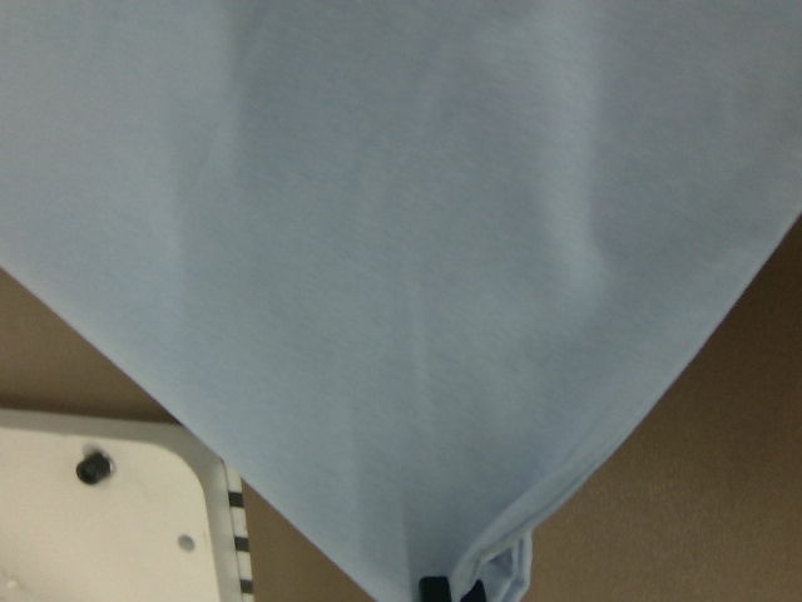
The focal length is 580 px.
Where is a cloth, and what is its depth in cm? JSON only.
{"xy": [401, 251], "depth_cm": 17.4}
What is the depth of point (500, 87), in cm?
16.1
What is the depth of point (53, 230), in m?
0.19
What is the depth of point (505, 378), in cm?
16.8
